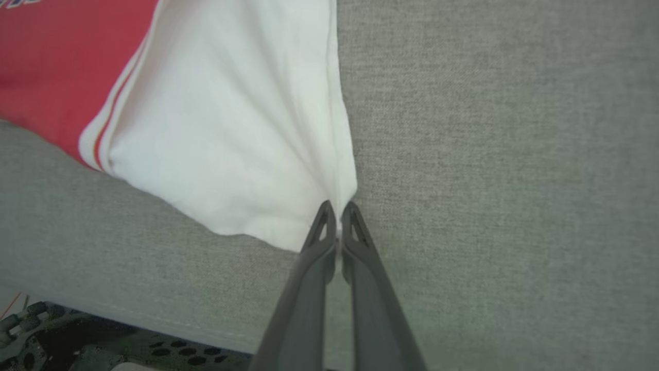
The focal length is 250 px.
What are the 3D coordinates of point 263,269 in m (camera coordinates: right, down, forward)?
(-0.029, 0.038, 0.115)

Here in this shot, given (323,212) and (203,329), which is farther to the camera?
(203,329)

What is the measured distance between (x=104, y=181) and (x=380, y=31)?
0.16 m

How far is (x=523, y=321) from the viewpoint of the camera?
0.10 meters

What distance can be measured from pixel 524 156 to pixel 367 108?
0.213 ft

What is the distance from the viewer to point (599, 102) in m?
0.09

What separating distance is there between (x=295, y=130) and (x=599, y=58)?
12.6 cm

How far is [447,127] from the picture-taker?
0.338ft

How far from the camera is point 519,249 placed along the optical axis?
9.6 centimetres

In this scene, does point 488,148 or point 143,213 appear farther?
point 143,213

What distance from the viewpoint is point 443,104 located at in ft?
0.34

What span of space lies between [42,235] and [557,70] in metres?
0.28

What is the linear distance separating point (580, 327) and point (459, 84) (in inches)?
4.23

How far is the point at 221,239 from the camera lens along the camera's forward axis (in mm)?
119

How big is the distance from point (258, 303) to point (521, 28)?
0.537 ft

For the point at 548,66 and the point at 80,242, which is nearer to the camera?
the point at 548,66

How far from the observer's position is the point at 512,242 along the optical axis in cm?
9.6

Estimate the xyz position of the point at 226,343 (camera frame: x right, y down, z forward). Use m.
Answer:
(-0.048, 0.075, 0.118)

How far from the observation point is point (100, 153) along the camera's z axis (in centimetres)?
12.1

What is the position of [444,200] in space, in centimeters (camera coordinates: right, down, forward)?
(4.7, 0.6, 10.1)

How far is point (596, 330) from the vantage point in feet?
0.30
